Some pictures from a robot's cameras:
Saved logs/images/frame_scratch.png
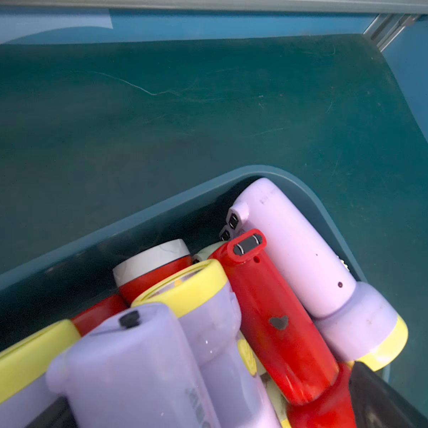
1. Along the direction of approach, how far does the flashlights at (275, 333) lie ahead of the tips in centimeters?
2.3
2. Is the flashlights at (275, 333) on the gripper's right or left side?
right
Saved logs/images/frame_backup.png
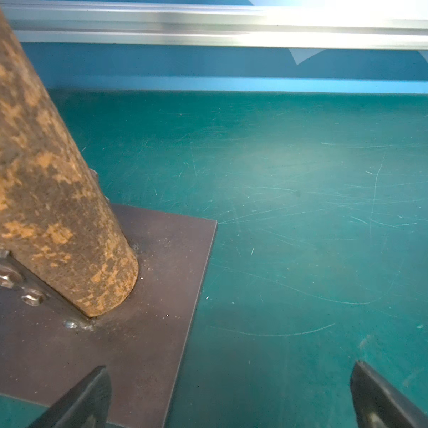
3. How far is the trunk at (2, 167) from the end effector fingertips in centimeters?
10.2
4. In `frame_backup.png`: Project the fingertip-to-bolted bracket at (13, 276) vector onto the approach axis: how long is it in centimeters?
2.0
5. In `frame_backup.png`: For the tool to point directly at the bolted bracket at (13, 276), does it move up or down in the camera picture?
up
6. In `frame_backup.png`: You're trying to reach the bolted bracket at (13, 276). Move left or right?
left
